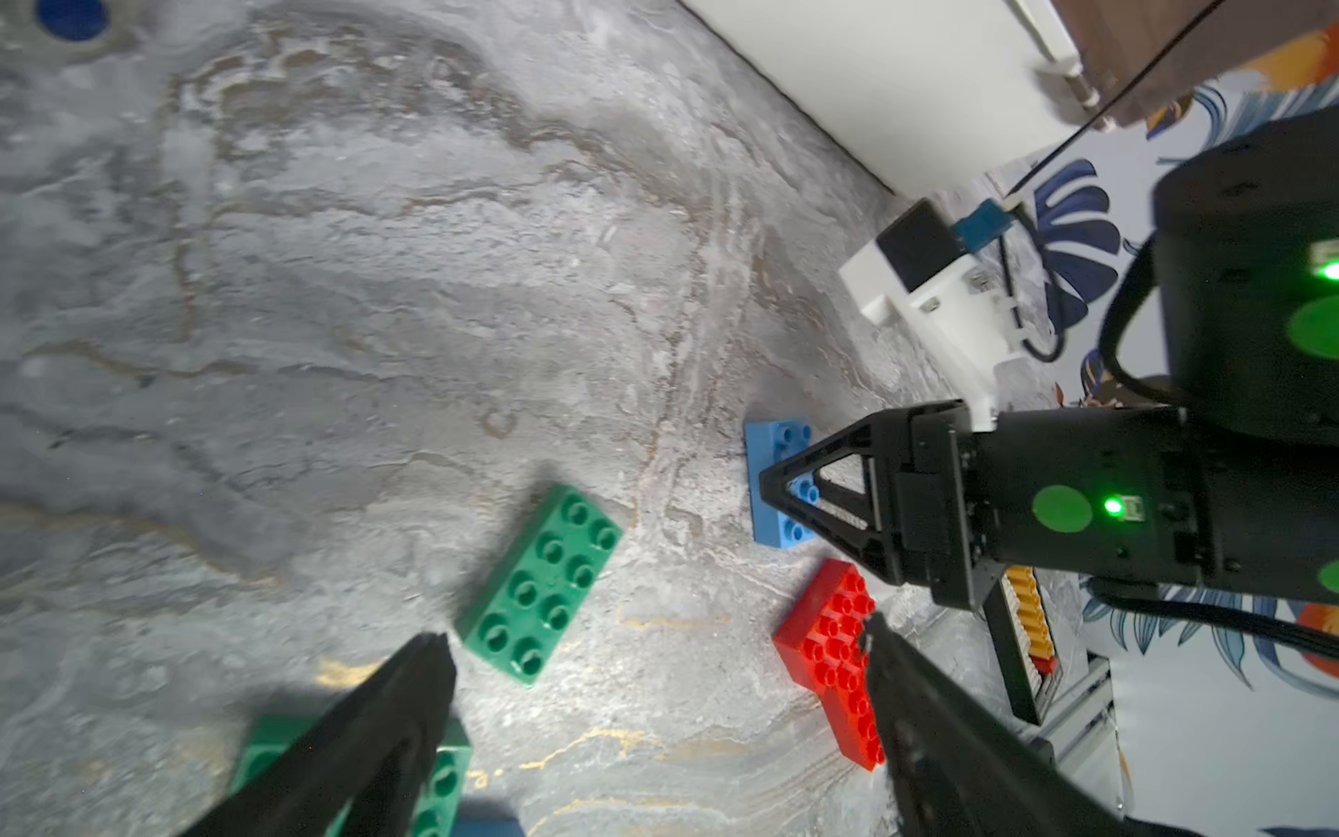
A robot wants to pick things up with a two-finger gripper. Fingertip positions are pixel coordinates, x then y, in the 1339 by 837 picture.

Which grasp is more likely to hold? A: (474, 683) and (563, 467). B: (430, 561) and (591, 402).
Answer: A

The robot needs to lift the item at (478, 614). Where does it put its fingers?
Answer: [[486, 536], [588, 612]]

